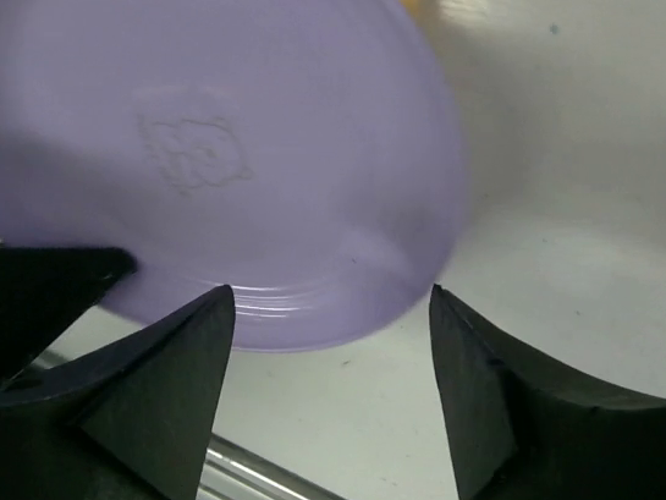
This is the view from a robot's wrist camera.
[INFO] the spot at 71,418 depth value: 0.07 m
[INFO] the lilac plate at 191,132 depth value: 0.18 m
[INFO] the spot at 135,477 depth value: 0.08 m
